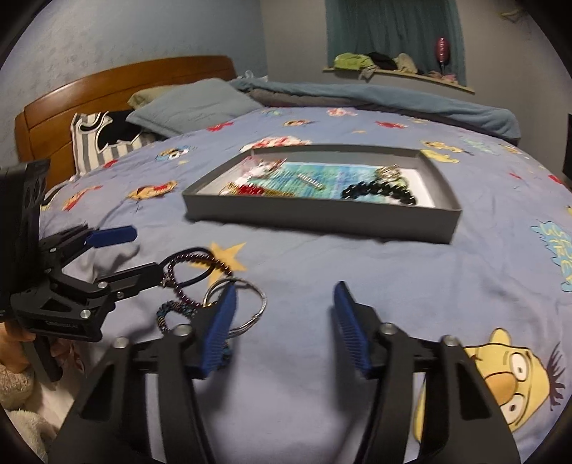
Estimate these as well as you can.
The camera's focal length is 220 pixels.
Say which is nearer to the lens: pixel (182,248) or pixel (268,385).
=> pixel (268,385)
If I'm looking through this camera, how far away is pixel (370,102)? Roughly is fine.
=> ~95 centimeters
Along the optical axis, what's the offset from pixel (347,222) to pixel (313,62)? Roughly is fine.
=> ~162 centimeters
